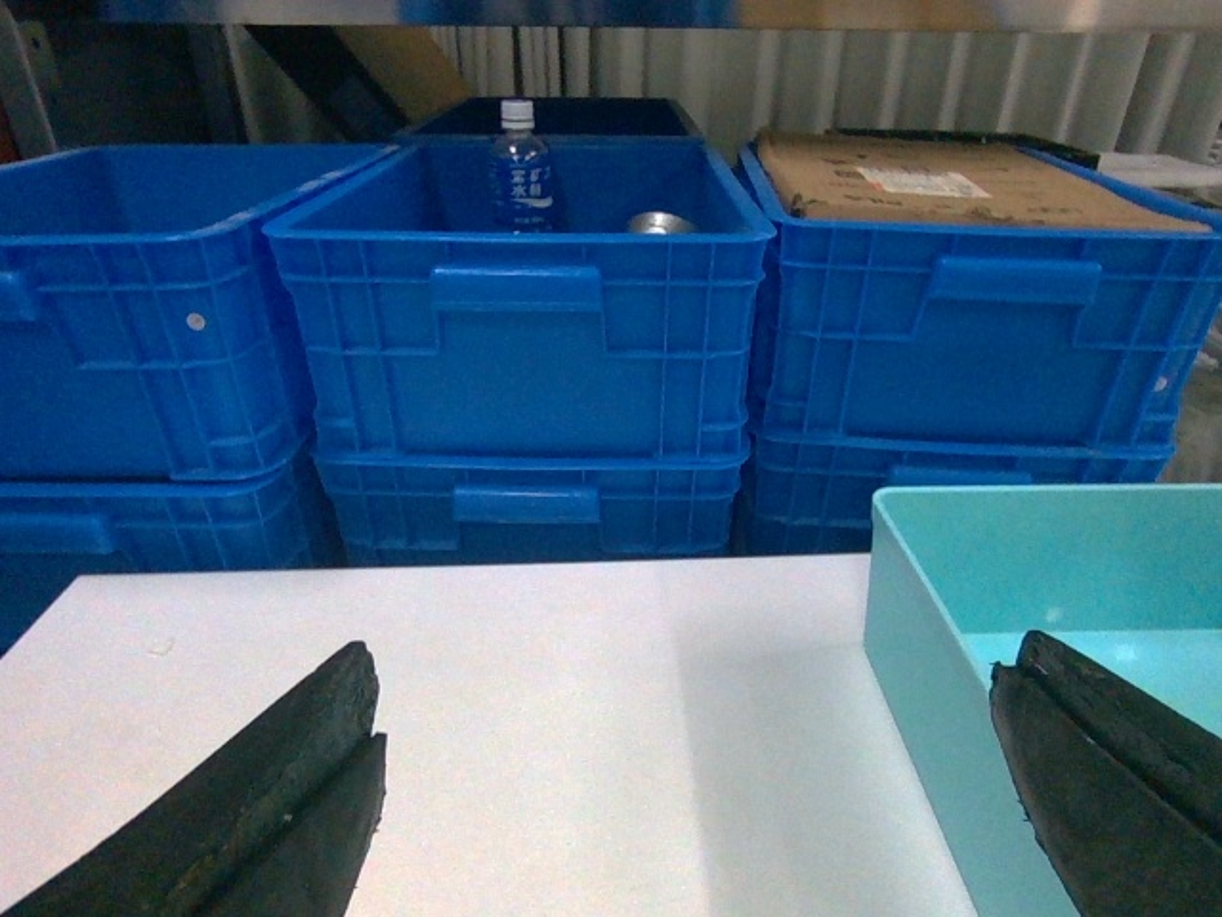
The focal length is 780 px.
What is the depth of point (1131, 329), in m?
0.52
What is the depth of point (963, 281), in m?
0.50
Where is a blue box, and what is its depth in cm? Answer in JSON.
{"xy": [592, 339], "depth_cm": 49.4}
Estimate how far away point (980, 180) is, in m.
0.69
